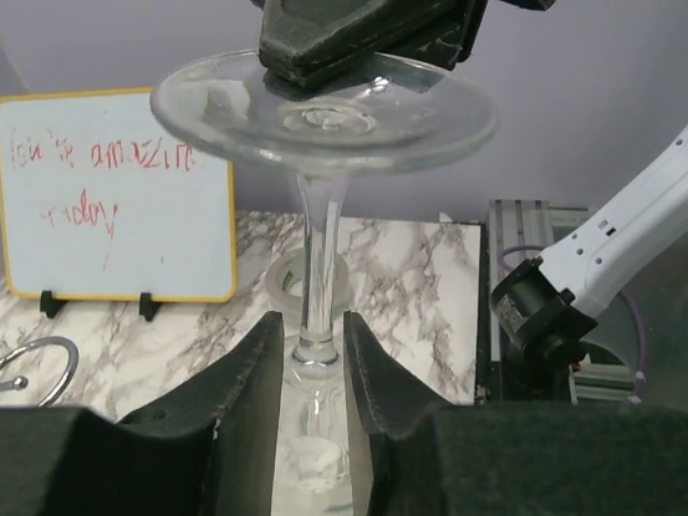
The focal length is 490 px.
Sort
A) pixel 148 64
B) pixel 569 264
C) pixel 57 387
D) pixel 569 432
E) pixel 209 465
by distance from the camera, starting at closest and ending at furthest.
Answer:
pixel 569 432 < pixel 209 465 < pixel 569 264 < pixel 57 387 < pixel 148 64

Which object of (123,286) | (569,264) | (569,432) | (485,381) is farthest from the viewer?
(123,286)

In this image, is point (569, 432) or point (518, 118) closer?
point (569, 432)

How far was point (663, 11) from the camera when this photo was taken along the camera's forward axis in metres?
0.56

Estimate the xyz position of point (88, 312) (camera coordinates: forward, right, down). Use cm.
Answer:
(68.1, -36.2, 7.8)

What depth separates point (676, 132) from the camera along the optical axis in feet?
2.14

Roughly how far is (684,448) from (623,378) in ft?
1.93

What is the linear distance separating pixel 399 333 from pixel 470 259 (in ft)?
0.55

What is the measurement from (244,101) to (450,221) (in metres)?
0.72

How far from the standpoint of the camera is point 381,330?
2.018 ft

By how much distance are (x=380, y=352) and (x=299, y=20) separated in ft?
0.26

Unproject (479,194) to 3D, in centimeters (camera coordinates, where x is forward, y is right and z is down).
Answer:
(77.3, 21.4, -10.0)

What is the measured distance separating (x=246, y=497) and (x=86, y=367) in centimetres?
61.3

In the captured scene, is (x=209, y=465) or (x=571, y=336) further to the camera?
(x=571, y=336)

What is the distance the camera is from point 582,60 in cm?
60.8

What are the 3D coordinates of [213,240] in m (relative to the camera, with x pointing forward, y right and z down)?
(0.633, -0.170, -0.023)

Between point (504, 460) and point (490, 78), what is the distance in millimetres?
685

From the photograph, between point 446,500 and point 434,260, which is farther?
point 434,260

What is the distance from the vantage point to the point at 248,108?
95mm

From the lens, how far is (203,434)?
0.206 feet

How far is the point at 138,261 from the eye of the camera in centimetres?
65.2

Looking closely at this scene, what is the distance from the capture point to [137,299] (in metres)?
0.66

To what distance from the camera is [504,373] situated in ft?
1.79
